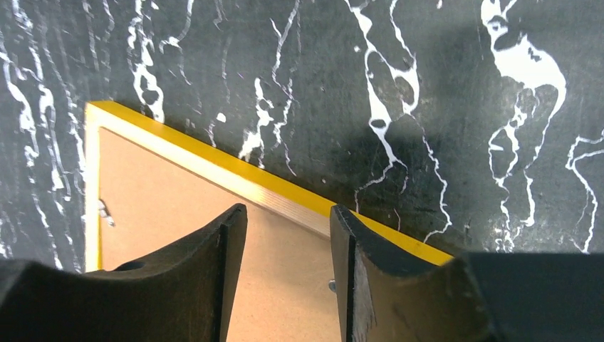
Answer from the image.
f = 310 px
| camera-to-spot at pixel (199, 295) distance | 0.08 meters |
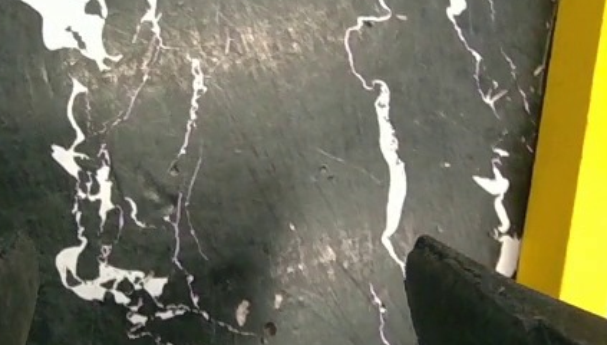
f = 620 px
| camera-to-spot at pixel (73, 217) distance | 0.16 meters |
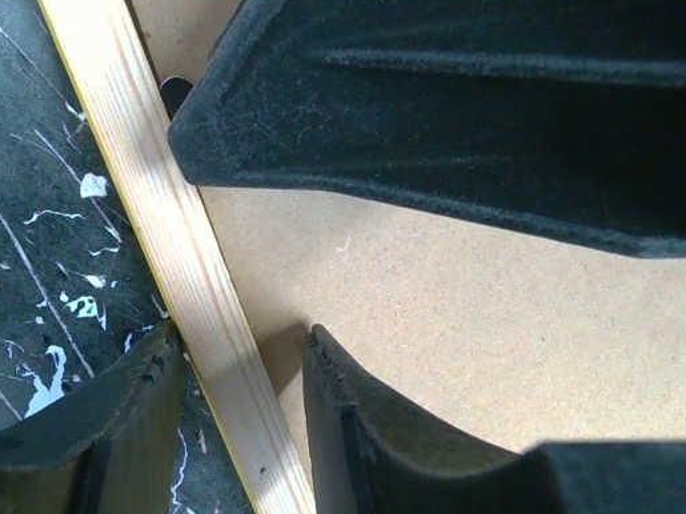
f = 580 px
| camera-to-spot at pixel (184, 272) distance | 0.13 meters |
